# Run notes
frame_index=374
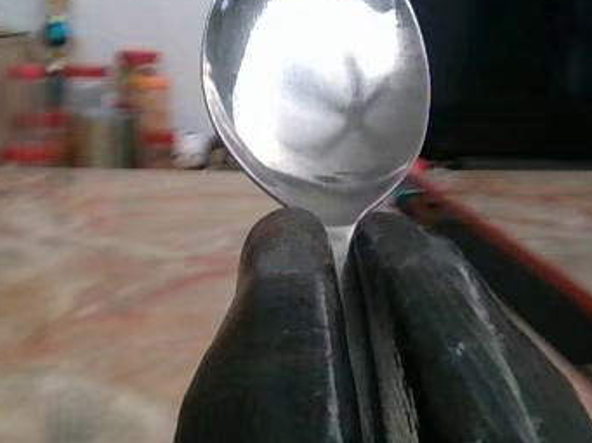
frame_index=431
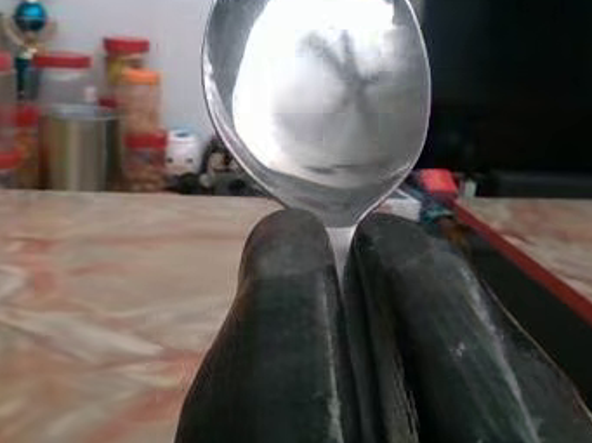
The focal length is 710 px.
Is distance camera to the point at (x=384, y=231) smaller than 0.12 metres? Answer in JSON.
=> {"estimate": true}
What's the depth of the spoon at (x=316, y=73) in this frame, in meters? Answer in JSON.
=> {"estimate_m": 0.12}
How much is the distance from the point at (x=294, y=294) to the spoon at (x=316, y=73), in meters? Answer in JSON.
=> {"estimate_m": 0.06}
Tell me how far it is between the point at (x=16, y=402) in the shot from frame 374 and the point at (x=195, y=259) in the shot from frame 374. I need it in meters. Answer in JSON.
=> {"estimate_m": 0.27}
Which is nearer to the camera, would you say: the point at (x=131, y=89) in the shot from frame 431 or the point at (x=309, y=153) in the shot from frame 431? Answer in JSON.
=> {"estimate": "point at (x=309, y=153) in the shot from frame 431"}
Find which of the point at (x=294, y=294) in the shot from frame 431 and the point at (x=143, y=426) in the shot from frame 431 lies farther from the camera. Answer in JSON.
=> {"estimate": "point at (x=143, y=426) in the shot from frame 431"}
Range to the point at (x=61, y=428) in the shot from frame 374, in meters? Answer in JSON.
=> {"estimate_m": 0.39}
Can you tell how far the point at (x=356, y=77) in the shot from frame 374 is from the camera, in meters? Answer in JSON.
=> {"estimate_m": 0.12}
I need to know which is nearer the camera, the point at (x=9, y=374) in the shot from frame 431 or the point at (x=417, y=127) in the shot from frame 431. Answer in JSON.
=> {"estimate": "point at (x=417, y=127) in the shot from frame 431"}
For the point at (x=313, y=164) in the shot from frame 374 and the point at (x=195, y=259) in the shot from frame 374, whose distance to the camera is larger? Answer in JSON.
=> {"estimate": "point at (x=195, y=259) in the shot from frame 374"}
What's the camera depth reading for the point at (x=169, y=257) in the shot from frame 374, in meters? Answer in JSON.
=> {"estimate_m": 0.66}
